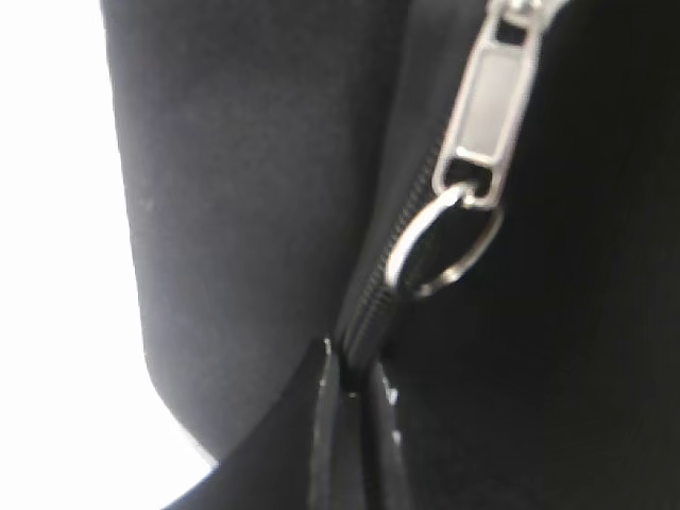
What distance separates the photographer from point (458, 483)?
0.067m

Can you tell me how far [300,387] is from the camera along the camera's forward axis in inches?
3.74

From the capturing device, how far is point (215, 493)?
64 millimetres

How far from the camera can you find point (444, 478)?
0.224 feet

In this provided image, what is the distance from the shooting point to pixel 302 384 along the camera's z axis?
0.095 m

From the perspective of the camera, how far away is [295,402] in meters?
0.089

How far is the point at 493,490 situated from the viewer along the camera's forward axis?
2.60 inches
